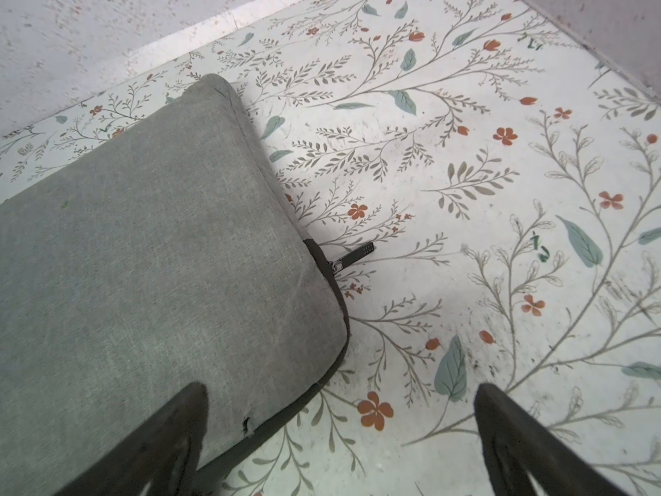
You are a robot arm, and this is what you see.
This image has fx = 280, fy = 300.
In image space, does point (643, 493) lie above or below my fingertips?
Point (643, 493) appears below the fingertips in the 2D image.
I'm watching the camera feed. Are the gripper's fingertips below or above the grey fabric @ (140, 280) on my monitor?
The gripper's fingertips appear below the grey fabric @ (140, 280) in the picture.
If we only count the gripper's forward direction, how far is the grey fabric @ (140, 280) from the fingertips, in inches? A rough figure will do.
About 4 in, forward only.
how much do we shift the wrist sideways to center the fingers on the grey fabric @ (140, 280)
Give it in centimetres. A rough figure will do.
Something like 14 cm to the left.
